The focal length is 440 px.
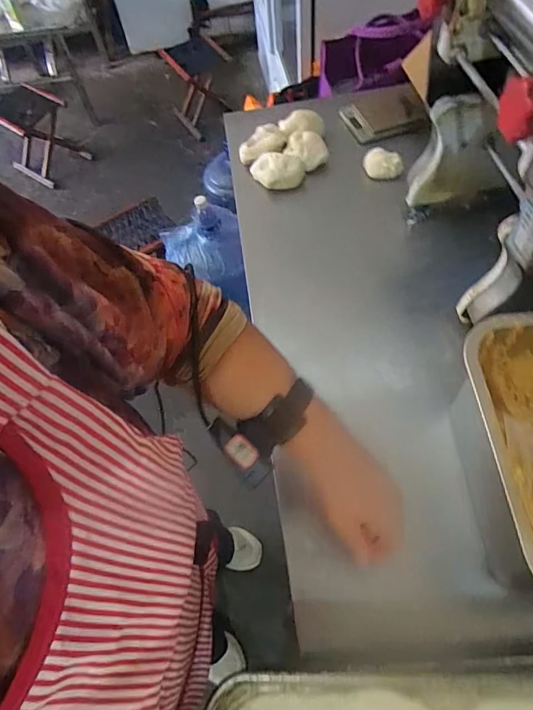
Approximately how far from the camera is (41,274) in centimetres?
21.2

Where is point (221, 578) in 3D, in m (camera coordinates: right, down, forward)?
(-0.120, 0.602, 1.180)

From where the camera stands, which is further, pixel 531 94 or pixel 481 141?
pixel 481 141

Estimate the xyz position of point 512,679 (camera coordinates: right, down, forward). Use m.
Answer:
(0.202, 0.267, 0.360)

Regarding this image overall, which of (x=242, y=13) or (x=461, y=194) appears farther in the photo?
(x=242, y=13)

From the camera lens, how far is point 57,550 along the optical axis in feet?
0.671

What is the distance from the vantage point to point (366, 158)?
75.6 centimetres

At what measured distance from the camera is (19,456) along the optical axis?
0.189m

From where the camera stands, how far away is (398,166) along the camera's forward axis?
0.756 meters

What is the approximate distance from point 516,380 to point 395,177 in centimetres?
44.1

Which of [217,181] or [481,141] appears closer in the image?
[481,141]

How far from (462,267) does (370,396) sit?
233 millimetres

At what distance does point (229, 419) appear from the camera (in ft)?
1.316

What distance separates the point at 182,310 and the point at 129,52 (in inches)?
104.34

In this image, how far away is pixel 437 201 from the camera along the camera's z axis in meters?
0.704

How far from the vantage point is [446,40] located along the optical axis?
1.629ft

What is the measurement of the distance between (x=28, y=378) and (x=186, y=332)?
0.194m

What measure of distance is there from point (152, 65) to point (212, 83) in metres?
0.347

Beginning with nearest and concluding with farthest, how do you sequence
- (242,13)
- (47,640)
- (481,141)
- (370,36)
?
(47,640) < (481,141) < (370,36) < (242,13)

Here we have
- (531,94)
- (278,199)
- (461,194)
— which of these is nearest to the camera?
(531,94)

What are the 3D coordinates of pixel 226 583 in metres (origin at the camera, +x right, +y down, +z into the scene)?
(-0.106, 0.610, 1.170)

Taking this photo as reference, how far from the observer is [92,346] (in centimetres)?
22.5

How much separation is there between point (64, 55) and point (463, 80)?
232.3cm
